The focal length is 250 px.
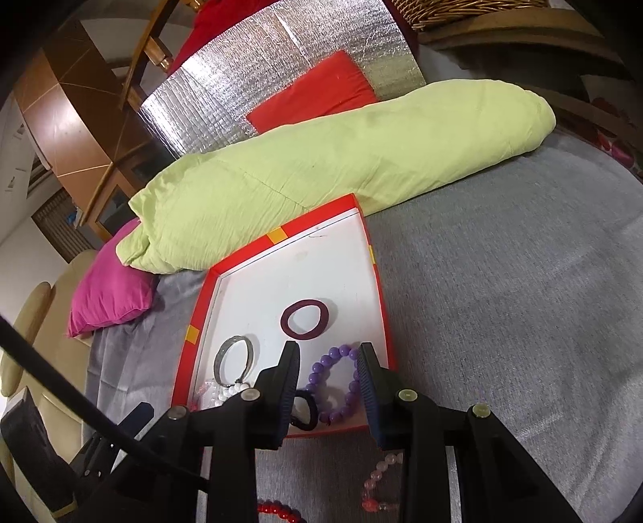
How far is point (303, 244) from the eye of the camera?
33.1 centimetres

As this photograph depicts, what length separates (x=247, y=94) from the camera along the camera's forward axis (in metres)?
0.654

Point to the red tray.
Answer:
[375, 290]

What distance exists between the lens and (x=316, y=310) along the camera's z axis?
243 mm

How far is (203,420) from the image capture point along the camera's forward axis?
7.1cm

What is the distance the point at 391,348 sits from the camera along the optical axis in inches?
6.62

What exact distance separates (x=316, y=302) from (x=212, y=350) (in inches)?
6.64

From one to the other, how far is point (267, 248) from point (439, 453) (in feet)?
1.138

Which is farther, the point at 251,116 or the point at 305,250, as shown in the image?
the point at 251,116

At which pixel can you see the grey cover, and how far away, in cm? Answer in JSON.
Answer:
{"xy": [502, 302], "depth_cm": 15.8}

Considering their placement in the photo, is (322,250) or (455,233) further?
(322,250)

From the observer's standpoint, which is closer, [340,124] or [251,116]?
[340,124]

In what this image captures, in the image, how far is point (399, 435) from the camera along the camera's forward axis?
6.7 centimetres

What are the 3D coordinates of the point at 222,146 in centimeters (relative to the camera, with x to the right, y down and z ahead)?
(-40.2, -53.5, 79.7)

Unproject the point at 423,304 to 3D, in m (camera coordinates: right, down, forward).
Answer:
(0.082, 0.018, 0.196)

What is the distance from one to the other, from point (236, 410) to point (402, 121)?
32.9 centimetres

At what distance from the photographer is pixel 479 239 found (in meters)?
0.205

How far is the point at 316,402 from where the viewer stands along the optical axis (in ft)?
0.592

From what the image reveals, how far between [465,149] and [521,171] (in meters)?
0.090
